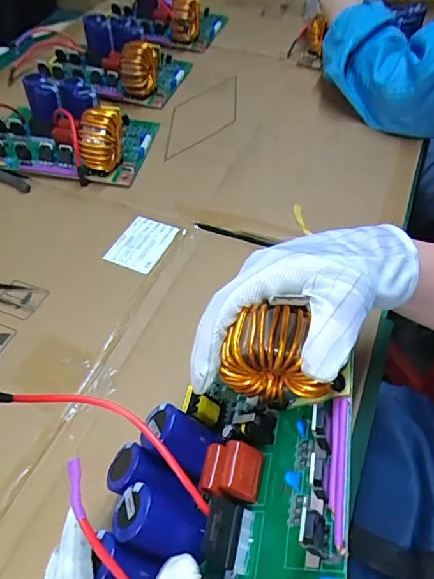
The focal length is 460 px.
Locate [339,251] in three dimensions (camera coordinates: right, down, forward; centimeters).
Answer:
(7.6, -2.3, 28.1)

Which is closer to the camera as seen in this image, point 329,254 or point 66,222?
point 329,254

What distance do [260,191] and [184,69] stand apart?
0.925 feet

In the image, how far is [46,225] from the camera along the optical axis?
1.539 feet

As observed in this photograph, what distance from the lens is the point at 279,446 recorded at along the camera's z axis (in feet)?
0.868

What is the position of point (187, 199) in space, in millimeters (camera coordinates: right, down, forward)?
(-32, -97, 494)

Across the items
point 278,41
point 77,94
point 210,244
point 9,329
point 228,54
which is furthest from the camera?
point 278,41

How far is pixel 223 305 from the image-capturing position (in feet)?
0.825

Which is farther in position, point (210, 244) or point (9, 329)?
point (210, 244)

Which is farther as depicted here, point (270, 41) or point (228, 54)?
point (270, 41)

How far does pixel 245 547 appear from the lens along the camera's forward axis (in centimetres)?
23.9

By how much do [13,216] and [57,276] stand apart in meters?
0.097

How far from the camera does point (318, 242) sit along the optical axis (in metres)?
0.295

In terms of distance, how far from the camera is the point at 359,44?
58.0cm

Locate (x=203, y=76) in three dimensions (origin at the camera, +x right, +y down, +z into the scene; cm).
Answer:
(-2.0, -32.5, 69.9)

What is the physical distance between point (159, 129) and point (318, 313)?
0.425 metres

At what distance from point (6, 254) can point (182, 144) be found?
1.069 ft

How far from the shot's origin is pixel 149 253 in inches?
17.69

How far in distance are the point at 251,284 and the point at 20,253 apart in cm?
28.3

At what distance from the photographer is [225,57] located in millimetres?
689

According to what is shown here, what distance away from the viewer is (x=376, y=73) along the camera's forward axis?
1.782ft

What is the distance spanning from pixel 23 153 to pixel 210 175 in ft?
0.680

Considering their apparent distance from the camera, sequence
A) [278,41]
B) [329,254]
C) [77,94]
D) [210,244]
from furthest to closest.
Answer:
1. [278,41]
2. [77,94]
3. [210,244]
4. [329,254]
